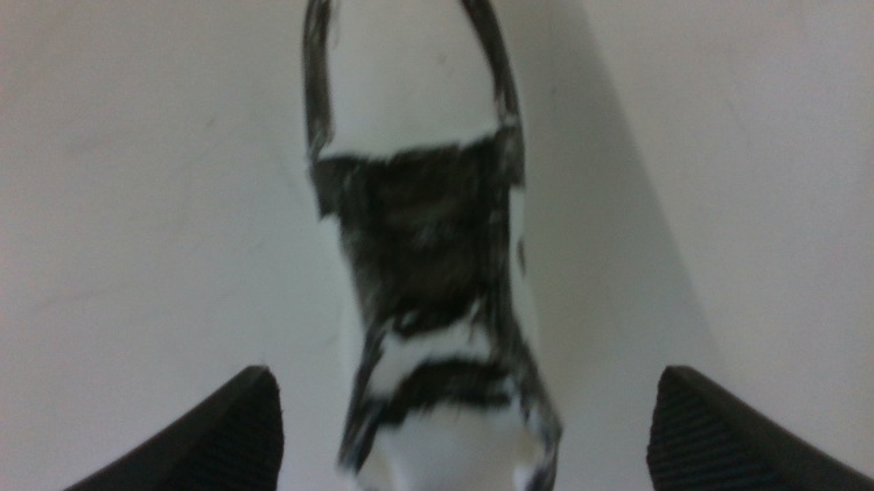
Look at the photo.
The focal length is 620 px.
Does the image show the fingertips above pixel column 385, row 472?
yes
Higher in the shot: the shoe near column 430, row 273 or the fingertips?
the shoe near column 430, row 273
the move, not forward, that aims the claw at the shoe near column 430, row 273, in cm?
1 centimetre to the left, 2 centimetres up
